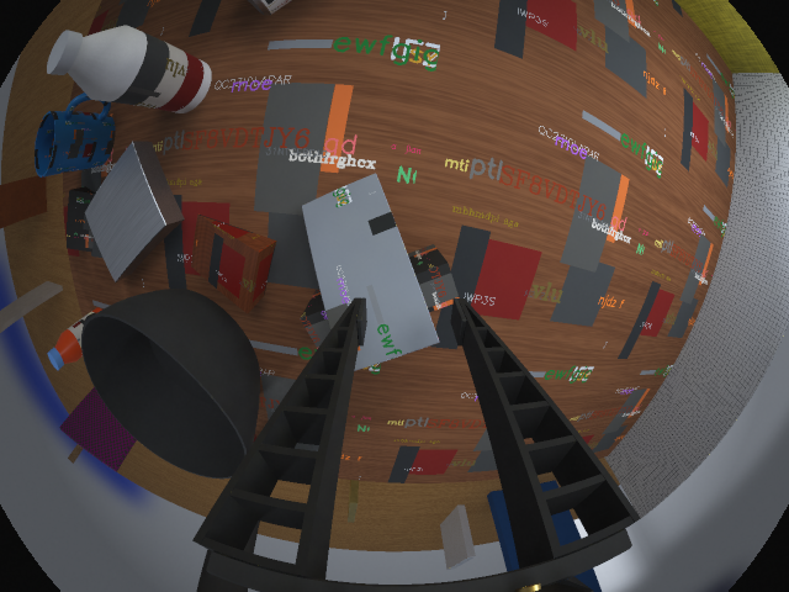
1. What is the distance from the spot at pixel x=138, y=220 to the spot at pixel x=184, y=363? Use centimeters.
16.7 cm
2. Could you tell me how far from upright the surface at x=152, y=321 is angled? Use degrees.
4 deg
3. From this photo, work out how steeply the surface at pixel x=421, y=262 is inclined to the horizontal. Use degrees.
90 deg
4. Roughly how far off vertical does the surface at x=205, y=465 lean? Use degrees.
4 deg
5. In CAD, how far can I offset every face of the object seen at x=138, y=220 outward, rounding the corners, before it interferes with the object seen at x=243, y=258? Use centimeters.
1.7 cm
